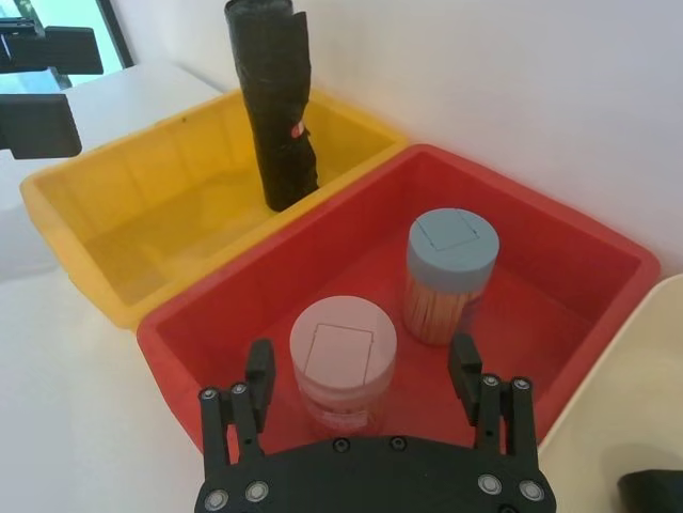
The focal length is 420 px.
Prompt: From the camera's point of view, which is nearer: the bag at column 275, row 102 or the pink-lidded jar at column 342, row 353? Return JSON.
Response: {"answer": "pink-lidded jar"}

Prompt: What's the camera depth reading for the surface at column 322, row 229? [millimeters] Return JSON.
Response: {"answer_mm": 279}

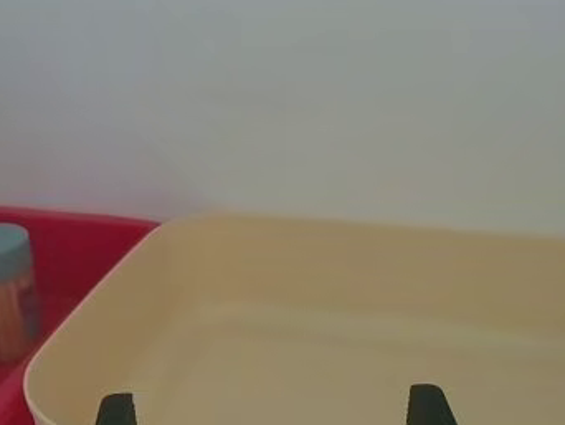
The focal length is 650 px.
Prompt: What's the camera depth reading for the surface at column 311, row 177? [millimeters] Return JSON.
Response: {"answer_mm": 458}

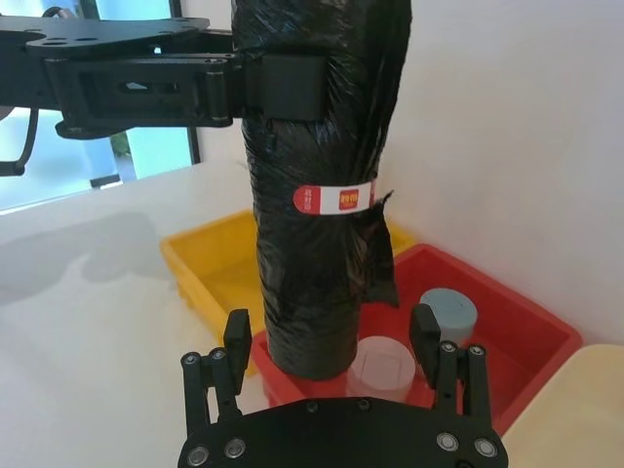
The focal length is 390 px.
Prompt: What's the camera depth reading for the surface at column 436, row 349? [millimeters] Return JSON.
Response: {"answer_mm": 149}

